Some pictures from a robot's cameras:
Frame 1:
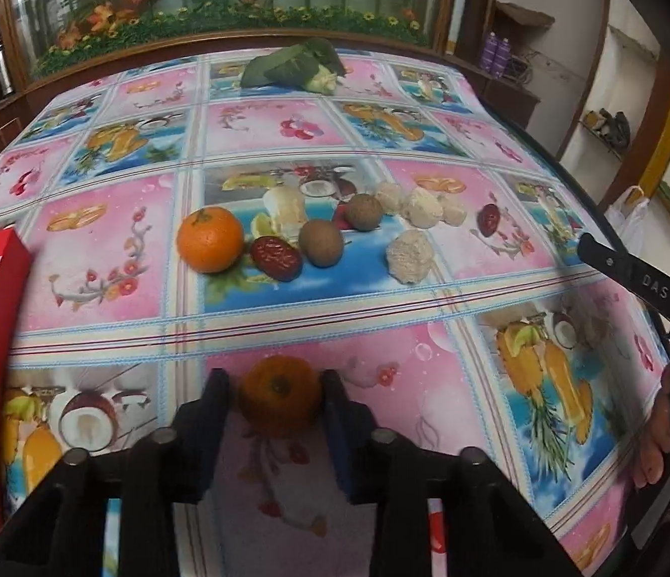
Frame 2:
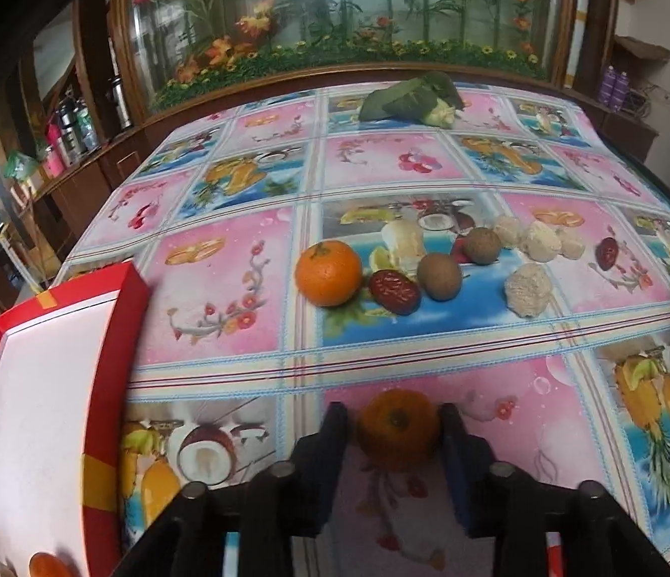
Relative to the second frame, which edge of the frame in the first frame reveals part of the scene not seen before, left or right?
right
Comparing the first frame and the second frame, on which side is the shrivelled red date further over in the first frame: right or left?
left
